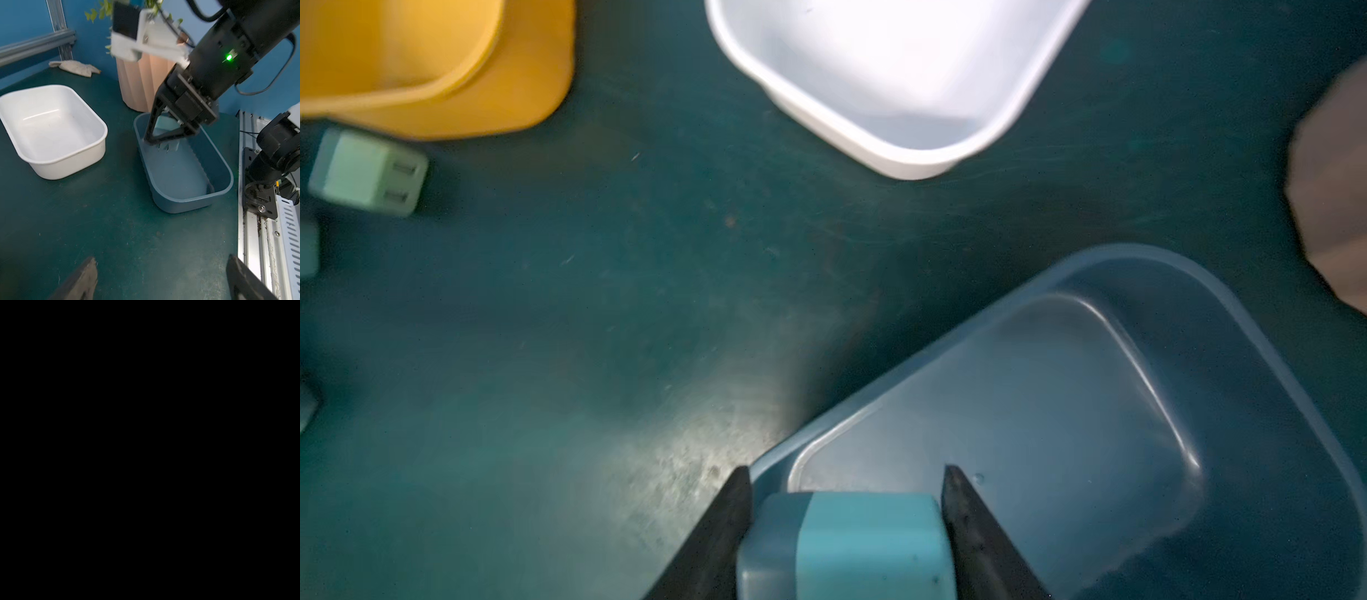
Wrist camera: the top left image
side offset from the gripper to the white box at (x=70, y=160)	Left 6.6 inches
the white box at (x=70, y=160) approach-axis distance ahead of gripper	8.2 inches
